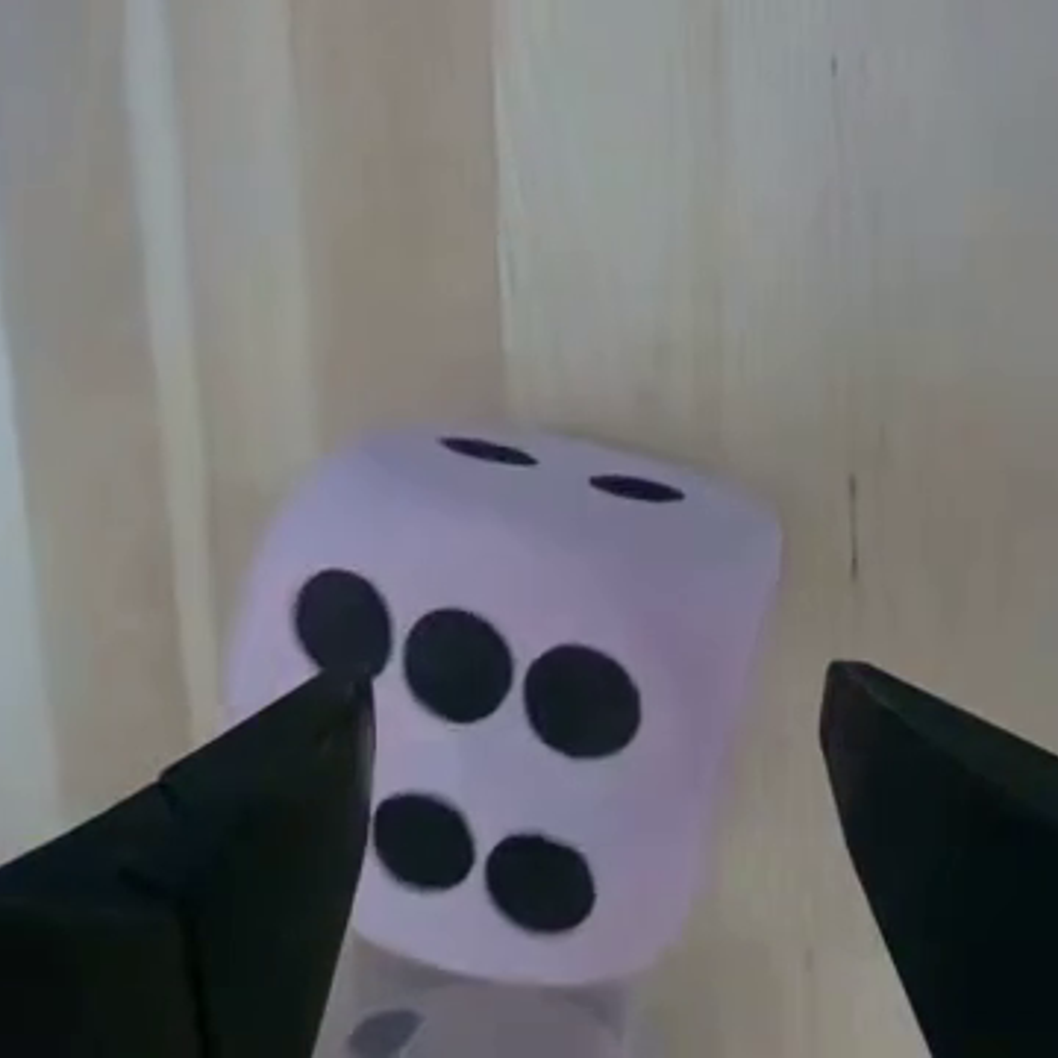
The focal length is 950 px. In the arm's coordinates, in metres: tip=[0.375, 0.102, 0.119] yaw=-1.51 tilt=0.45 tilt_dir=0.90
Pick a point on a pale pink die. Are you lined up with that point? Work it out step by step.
Pale pink die: at (501, 700)
Going straight down, the gripper lands at: (644, 656)
Error right in the image ≈ -0.022 m
Error up in the image ≈ -0.008 m
Image right, in the arm's axes = (cos(yaw), sin(yaw)) = (cos(-1.51), sin(-1.51)) = (0.061, -0.998)
Image up, in the arm's axes = (-sin(yaw), cos(yaw)) = (0.998, 0.061)
Move = error right · image right + error up · image up = -0.022 · (0.061, -0.998) + (-0.008) · (0.998, 0.061) = (-0.009, 0.021) m
Goal = tip + move = (0.375, 0.102) + (-0.009, 0.021) = (0.366, 0.123) m
Length of the move = √((-0.009)² + 0.021²) = 0.023 m
Lined up (within 0.02 m)? 0.023 ≥ 0.02, so no
